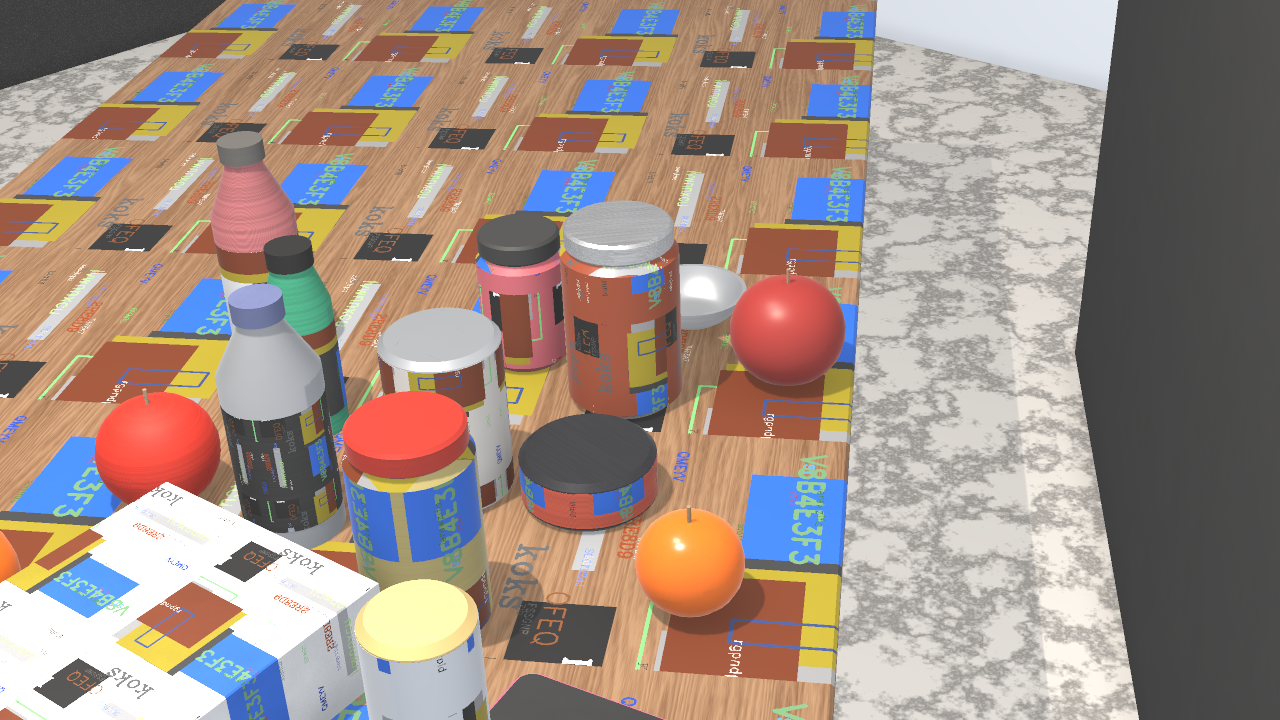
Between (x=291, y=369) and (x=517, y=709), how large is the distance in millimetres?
234

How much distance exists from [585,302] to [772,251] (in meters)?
0.29

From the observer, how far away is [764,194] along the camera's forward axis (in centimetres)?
134.4

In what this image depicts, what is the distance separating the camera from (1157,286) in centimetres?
163.8

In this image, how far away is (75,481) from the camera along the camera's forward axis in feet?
3.29

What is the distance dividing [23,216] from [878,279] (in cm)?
145.7

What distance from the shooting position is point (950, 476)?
2.02 m

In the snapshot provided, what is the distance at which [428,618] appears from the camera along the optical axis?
66.6cm

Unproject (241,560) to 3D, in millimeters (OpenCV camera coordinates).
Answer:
(-211, 106, 826)

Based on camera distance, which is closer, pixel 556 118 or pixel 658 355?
pixel 658 355

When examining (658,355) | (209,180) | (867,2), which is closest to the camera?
(658,355)

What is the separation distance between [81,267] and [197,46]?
1.771 ft

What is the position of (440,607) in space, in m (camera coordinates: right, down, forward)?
(-0.086, 0.107, 0.672)

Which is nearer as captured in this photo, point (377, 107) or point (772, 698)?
point (772, 698)

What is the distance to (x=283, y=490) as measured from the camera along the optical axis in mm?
907

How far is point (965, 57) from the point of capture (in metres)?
3.35

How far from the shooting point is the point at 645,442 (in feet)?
3.13
